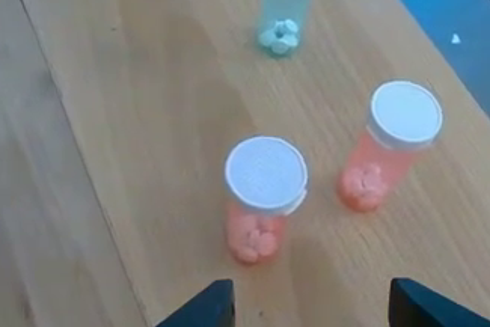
In the camera's view, which way would the white cap at (266,169) need to slide to line up with the bottle at (403,130): right or left?
right
To crop this photo so the bottle at (403,130) is cut out but the white cap at (266,169) stays in, which side should be trimmed: left or right?
right
